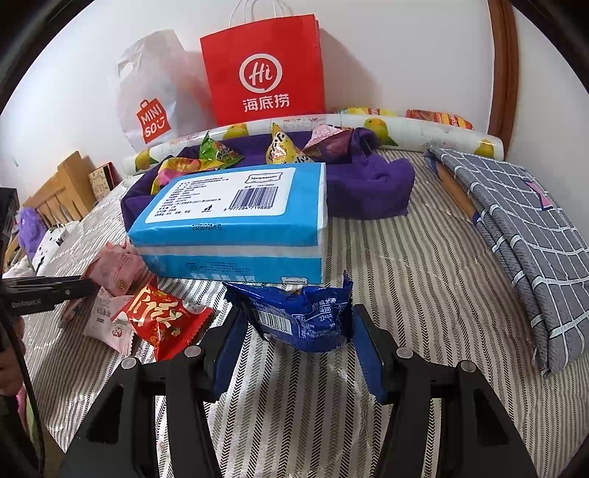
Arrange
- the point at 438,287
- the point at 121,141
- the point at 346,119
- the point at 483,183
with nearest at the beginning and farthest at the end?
the point at 438,287
the point at 483,183
the point at 346,119
the point at 121,141

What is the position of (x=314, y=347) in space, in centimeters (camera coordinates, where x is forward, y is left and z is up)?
(10.0, -0.7, -4.6)

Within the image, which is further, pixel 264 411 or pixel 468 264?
pixel 468 264

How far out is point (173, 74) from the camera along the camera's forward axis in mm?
305

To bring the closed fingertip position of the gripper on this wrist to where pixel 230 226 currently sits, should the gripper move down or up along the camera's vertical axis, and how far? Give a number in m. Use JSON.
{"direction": "up", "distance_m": 0.051}

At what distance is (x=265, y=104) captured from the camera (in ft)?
1.226

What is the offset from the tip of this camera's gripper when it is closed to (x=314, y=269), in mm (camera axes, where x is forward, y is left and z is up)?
(19, -9, 24)

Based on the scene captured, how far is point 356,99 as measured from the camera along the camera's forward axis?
1.426 ft

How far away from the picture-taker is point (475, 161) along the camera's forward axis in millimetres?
251

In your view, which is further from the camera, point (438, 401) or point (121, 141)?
point (121, 141)

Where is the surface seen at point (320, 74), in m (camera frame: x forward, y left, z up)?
(0.324, -0.039, 0.324)

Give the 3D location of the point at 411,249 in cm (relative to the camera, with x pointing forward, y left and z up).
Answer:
(17.8, -9.6, 0.1)

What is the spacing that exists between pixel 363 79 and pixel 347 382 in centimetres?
55.9

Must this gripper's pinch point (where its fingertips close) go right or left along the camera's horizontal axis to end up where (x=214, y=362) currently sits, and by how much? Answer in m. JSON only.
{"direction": "left", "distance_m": 0.031}

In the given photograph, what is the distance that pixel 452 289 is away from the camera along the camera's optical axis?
14.4 cm

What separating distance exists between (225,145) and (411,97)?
1.443 ft

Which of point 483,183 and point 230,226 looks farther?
point 483,183

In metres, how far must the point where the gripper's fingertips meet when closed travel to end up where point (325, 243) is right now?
0.044

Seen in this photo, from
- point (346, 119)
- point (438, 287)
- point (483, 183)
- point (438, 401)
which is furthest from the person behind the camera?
point (346, 119)

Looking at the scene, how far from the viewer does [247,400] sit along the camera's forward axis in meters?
0.104

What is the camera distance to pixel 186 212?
0.145 meters

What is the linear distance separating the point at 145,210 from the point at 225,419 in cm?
17.1

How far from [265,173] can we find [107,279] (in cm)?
18.0

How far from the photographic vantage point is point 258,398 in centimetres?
10.5

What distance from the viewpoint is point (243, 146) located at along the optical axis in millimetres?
368

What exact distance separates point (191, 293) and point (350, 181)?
167mm

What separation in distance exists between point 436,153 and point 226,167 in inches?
12.47
